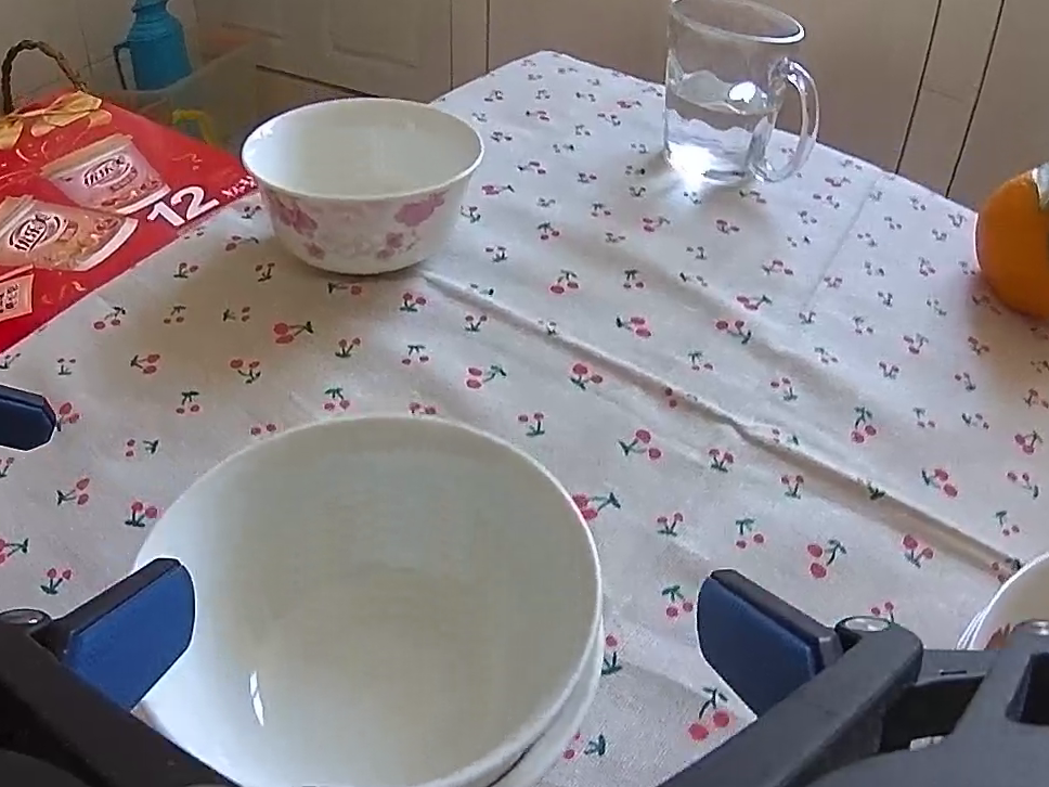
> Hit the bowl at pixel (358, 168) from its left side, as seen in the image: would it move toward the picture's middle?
yes
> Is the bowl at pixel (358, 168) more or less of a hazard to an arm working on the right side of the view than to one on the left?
less
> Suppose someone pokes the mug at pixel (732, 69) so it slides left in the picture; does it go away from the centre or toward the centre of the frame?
toward the centre
